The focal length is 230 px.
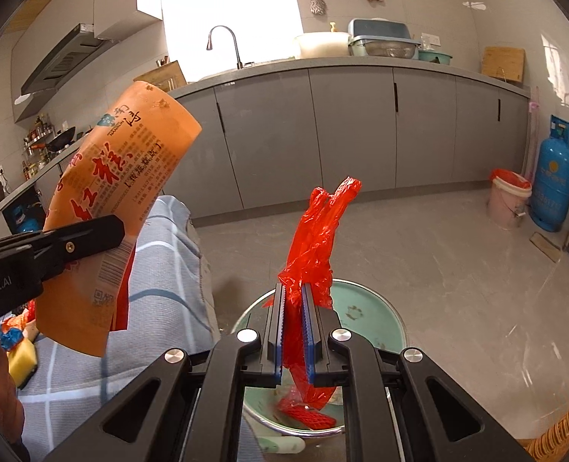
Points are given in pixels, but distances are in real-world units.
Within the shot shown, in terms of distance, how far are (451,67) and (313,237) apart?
134.2 cm

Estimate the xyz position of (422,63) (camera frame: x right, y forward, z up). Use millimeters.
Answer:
(660, 765, 812)

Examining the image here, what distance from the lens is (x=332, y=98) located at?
0.913 metres

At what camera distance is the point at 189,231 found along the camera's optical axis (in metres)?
0.539

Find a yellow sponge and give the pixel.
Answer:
[22, 359]

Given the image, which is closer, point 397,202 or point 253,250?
point 253,250

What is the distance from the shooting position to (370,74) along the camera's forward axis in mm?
835

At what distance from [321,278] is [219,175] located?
3.583 ft

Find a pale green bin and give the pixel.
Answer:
(369, 313)

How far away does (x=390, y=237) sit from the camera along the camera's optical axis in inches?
38.46

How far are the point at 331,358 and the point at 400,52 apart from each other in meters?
1.333

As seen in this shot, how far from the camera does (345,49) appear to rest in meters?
0.809

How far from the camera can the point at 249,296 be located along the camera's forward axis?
33.36 inches

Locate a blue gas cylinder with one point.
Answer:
(555, 173)

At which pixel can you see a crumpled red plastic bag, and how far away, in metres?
(320, 241), 0.133 metres

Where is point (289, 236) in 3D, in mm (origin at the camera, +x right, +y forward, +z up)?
(23, 1111, -28)

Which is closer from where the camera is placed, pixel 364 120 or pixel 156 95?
pixel 156 95

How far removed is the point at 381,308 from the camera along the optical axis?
0.911 feet

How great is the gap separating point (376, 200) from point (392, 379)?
128.1cm

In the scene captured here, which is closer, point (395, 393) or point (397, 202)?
point (395, 393)

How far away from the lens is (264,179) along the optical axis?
3.740ft
